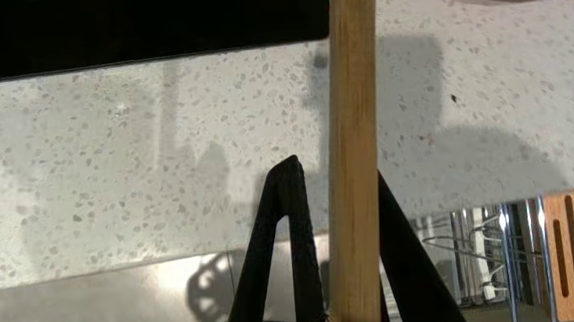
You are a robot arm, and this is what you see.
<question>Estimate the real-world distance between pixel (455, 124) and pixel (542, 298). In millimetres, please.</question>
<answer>373</answer>
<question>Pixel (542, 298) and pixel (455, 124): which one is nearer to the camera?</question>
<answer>pixel (455, 124)</answer>
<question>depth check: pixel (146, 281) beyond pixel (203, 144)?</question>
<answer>Yes.</answer>
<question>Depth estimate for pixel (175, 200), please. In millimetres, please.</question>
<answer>261</answer>
